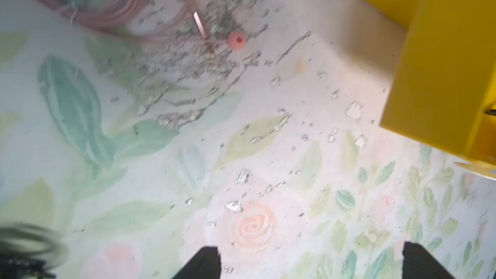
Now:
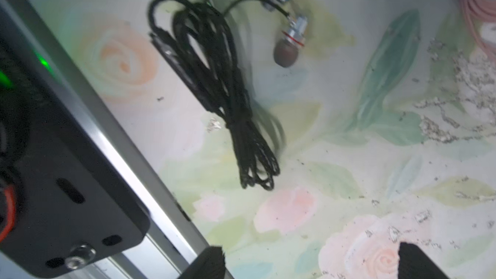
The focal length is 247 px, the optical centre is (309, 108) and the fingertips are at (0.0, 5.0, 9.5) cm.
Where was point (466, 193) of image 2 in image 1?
[260, 134]
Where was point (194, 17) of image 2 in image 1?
out of view
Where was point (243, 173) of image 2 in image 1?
out of view
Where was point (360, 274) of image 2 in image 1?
[241, 254]
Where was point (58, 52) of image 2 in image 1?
out of view
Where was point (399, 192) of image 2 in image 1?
[201, 178]
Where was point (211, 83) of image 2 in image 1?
out of view
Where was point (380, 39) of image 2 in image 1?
[42, 96]
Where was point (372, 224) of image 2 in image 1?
[207, 216]
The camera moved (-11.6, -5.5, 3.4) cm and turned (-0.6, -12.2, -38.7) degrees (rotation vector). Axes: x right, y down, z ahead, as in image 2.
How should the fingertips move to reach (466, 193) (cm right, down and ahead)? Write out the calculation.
Match in image 1: (260, 134)
Lens distortion: small
Without the rotation = (260, 134) rotated by (0.6, 12.2, 38.7) degrees = (305, 112)
Shift in x = 305 − 466 = -161 px
Pixels from centre = 305 − 309 = -4 px
Depth = (focal length × move right − pixels from centre × move ahead) ÷ shift = (247 × (-11.6) − (-4) × 3.4) ÷ (-161) = (-2865.2 − (-13.6)) ÷ (-161) = -2851.6 ÷ (-161) = 17.7 cm
Right of the camera ≈ 11.2 cm
Down from the camera ≈ 5.7 cm
From the fingertips = (right, down, depth) − fingertips = (11.2, 5.7, 17.7) − (0.0, 5.0, 9.5) = (11.2, 0.7, 8.2) cm
If I closed now, would that point be between the fingertips? no
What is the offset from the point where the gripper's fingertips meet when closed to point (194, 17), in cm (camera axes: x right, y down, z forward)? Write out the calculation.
Match in image 1: out of view, so can't triangulate
Depth ≈ 10.4 cm
Right of the camera ≈ -4.8 cm
Down from the camera ≈ -3.6 cm
From the fingertips = (right, down, depth) − fingertips = (-4.8, -3.6, 10.4) − (0.0, 5.0, 9.5) = (-4.8, -8.6, 0.9) cm
If I closed now, would that point be between the fingertips? no
